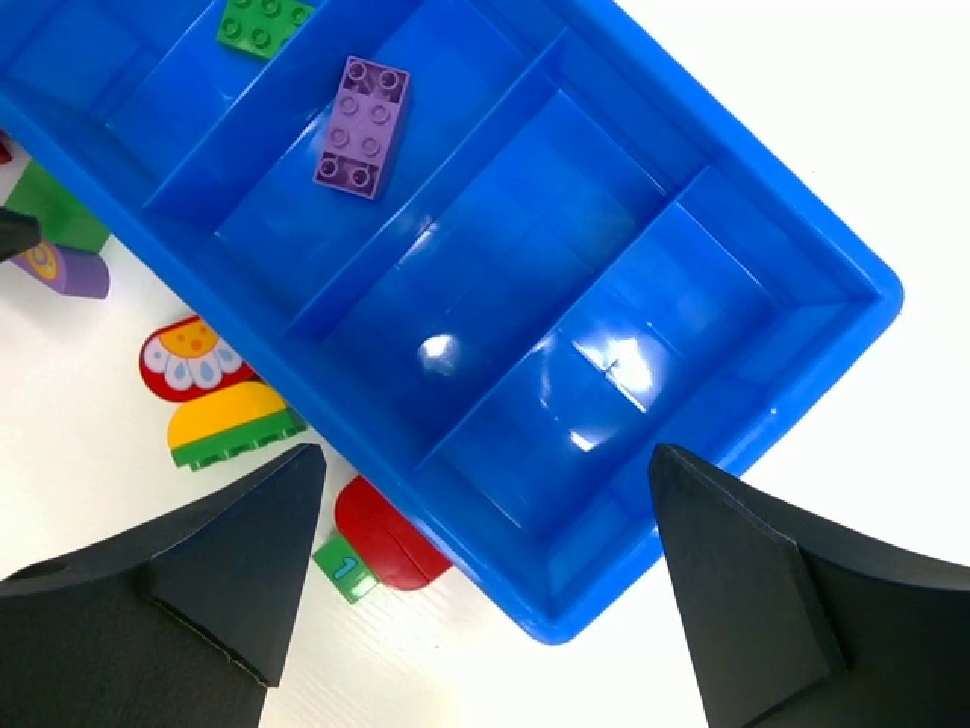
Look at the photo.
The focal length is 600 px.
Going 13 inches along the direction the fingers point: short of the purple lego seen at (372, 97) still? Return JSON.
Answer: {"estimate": false}
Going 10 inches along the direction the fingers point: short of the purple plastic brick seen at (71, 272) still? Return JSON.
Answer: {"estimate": false}
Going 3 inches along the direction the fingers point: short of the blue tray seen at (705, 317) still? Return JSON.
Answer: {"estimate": true}
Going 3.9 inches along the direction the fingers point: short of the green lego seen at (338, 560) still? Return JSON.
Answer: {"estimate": false}
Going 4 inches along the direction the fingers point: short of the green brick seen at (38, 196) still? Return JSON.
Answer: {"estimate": true}
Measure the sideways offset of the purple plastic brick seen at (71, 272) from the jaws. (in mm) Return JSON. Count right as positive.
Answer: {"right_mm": -208}
